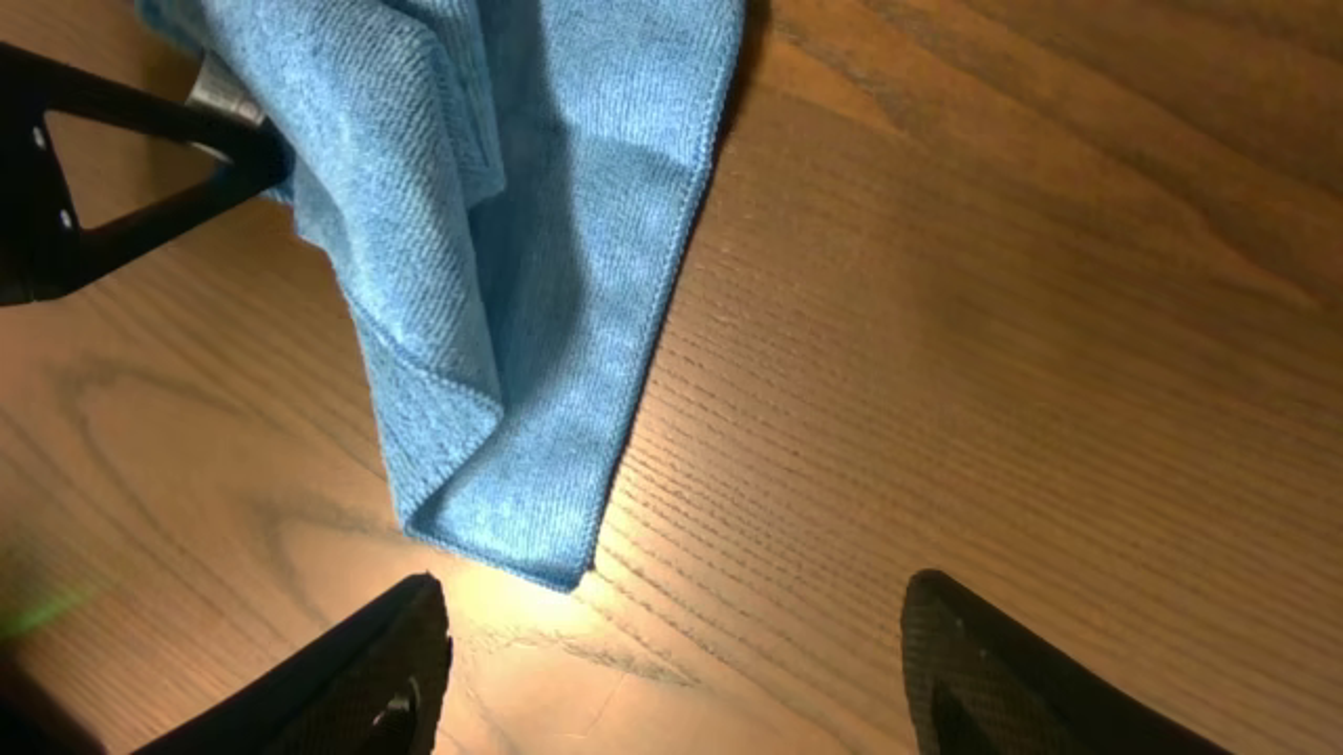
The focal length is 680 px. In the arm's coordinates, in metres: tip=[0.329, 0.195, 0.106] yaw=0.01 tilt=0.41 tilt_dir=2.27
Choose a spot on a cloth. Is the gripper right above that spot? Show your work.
Cloth: pixel (500, 124)
Going straight down, the gripper lands at: (768, 446)
Error right in the picture ≈ -0.087 m
Error up in the picture ≈ 0.098 m
Picture right, in the arm's axes = (cos(yaw), sin(yaw)) = (cos(0.01), sin(0.01)) = (1.000, 0.010)
Picture up, in the arm's axes = (-sin(yaw), cos(yaw)) = (-0.010, 1.000)
Move = error right × picture right + error up × picture up = -0.087 × (1.000, 0.010) + 0.098 × (-0.010, 1.000) = (-0.088, 0.097) m
Target = tip + move = (0.329, 0.195) + (-0.088, 0.097) = (0.241, 0.292) m
Length of the move = √((-0.088)² + 0.097²) = 0.131 m
Lined up (within 0.02 m)? 0.131 ≥ 0.02, so no
